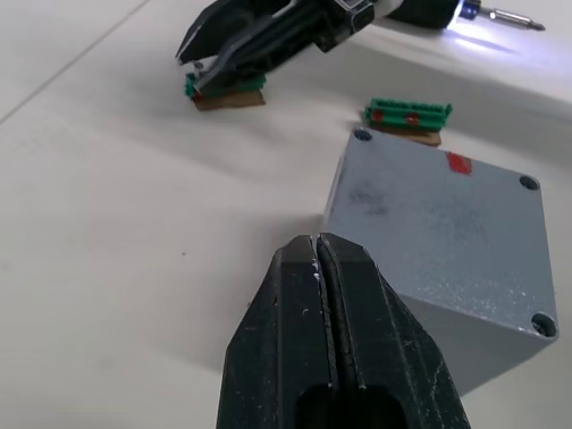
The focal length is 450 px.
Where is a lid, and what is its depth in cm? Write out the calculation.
Pixel: (444, 198)
Endpoints: (331, 199), (548, 263)
Size in the image = √((548 − 331)² + (263 − 199)²) = 226 px
Real size ≈ 7.0 cm
Depth = focal length × real size / size in the image = 450 × 7.0 / 226 = 13.9 cm
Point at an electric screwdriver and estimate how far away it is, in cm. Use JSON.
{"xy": [444, 2], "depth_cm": 30.3}
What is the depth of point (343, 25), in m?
0.191
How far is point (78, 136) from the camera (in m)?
0.215
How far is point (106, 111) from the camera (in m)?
0.226
